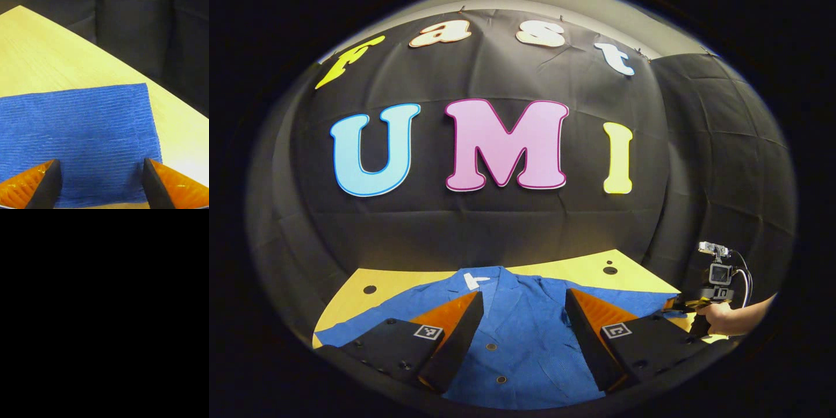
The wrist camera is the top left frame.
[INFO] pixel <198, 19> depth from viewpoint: 401 millimetres
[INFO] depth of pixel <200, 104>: 581 millimetres
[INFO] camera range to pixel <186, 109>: 203 millimetres
